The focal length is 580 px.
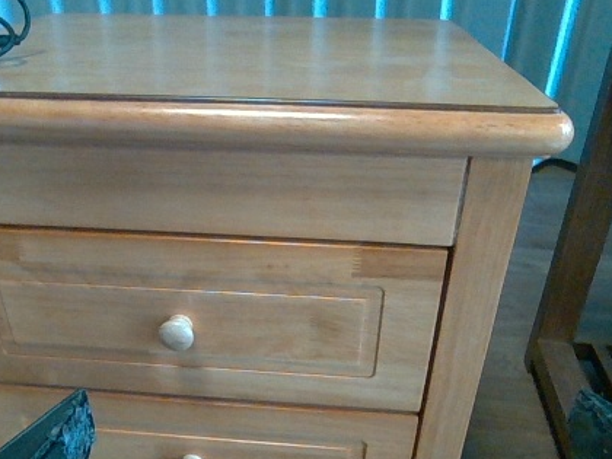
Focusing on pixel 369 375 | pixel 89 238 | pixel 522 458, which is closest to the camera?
pixel 89 238

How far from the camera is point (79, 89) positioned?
0.355m

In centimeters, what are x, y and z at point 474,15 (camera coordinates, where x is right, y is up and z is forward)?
(41.2, 52.5, 149.1)

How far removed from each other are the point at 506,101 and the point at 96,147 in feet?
0.824

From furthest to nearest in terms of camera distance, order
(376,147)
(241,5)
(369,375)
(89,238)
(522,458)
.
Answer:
(241,5) > (522,458) > (369,375) > (89,238) > (376,147)

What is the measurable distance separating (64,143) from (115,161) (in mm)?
33

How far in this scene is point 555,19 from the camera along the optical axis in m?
1.493

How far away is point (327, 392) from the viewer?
1.485 feet

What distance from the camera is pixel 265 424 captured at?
0.473 metres

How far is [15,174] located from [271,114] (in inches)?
6.83

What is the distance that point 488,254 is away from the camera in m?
0.392

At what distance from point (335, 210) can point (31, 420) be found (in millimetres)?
329

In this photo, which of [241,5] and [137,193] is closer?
[137,193]

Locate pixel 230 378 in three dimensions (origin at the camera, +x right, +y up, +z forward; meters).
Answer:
(-0.060, -0.118, 0.450)

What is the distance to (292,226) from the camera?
387 millimetres

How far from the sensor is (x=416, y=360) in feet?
1.425

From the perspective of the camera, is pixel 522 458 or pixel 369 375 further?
pixel 522 458

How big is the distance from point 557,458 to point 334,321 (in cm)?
48.9

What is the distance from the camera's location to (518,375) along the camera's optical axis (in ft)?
2.880

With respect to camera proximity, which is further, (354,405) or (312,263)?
(354,405)

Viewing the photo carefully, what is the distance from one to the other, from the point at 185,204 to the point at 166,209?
0.044ft

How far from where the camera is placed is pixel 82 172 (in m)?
0.368

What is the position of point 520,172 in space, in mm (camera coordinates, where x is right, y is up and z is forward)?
(130, 34, 364)
